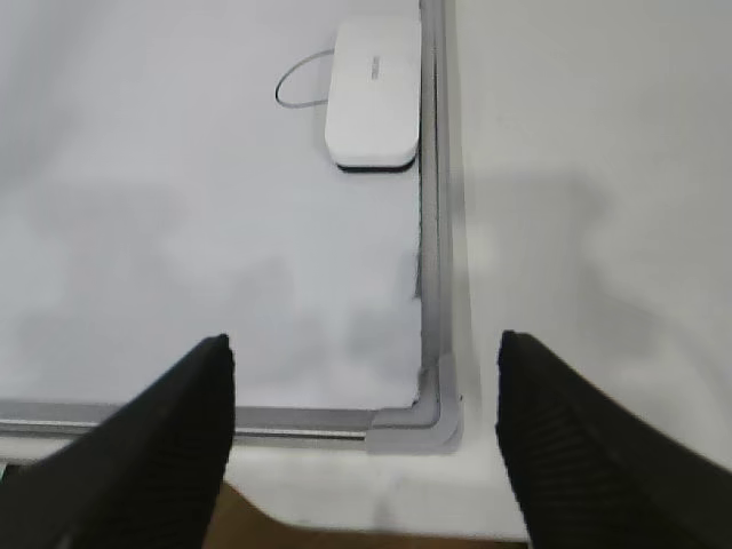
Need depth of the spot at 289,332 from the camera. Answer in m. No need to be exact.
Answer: 0.33m
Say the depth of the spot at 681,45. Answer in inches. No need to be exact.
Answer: 17in
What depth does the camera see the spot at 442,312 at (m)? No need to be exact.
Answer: 0.32m
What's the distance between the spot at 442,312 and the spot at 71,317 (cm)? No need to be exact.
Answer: 22cm
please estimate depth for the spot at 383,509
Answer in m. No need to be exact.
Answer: 0.28m
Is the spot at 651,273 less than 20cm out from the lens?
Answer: no
